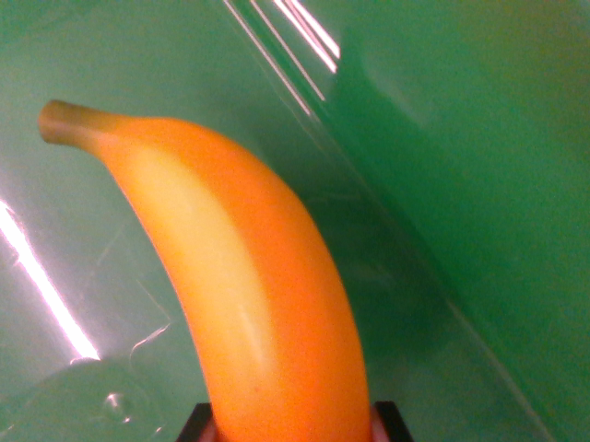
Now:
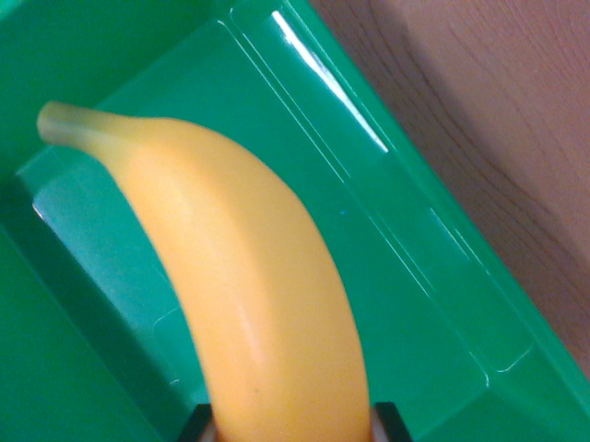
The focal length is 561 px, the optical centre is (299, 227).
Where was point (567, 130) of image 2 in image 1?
out of view
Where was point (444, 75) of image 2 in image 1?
out of view
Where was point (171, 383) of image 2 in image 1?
out of view
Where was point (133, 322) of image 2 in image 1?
out of view
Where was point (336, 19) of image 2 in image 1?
out of view
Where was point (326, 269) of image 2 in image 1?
moved
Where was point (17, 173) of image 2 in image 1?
out of view
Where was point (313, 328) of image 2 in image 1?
moved
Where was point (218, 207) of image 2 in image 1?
moved
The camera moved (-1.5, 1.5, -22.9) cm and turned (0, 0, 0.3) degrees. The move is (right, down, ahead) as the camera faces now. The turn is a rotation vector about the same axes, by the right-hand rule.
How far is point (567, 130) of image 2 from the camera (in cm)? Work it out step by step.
Same point in image 1: out of view, so can't triangulate
Estimated depth ≈ 41.4 cm
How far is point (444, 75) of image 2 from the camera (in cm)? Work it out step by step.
Same point in image 1: out of view, so can't triangulate
Estimated depth ≈ 41.9 cm
